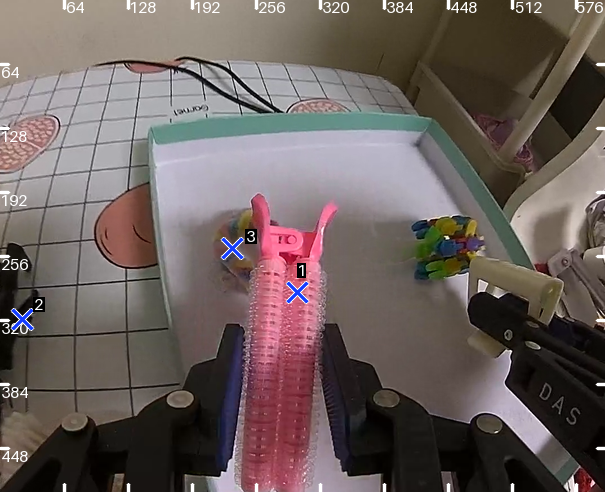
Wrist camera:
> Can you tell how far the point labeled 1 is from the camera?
11.5 centimetres.
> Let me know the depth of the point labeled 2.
12.3 centimetres.
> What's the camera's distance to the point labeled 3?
16.1 centimetres.
